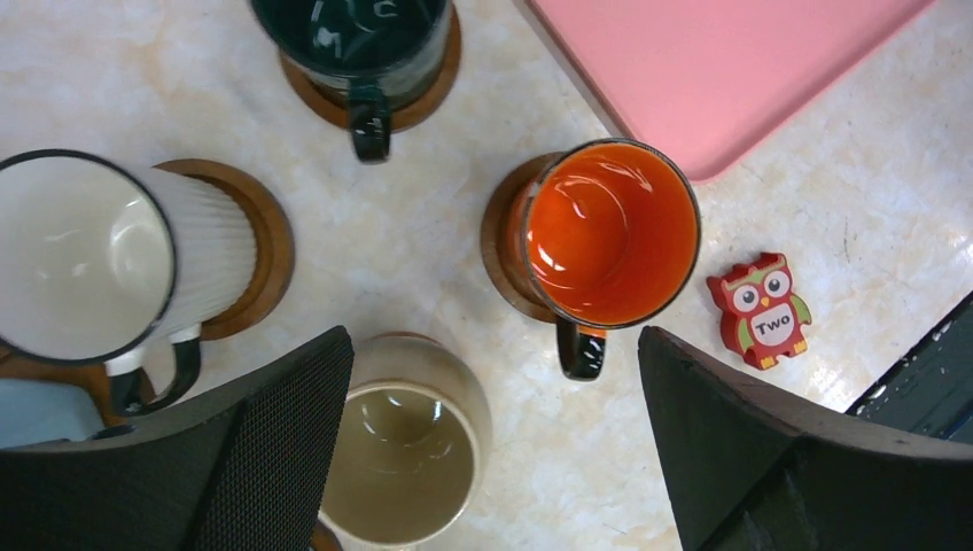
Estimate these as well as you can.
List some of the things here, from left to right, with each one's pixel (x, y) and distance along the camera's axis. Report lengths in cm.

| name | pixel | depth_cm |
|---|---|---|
| white ribbed mug | [26, 181] | 19.9 |
| light blue object | [31, 411] | 25.4 |
| black plastic object | [126, 400] | 21.9 |
| round wooden coaster | [274, 266] | 29.9 |
| round wooden coaster | [328, 106] | 29.5 |
| dark green mug | [374, 57] | 29.5 |
| beige mug | [414, 441] | 32.1 |
| round wooden coaster | [498, 266] | 31.3 |
| black plastic object | [581, 355] | 25.1 |
| orange mug | [607, 234] | 31.4 |
| pink tray | [701, 83] | 32.4 |
| red owl toy | [762, 320] | 32.5 |

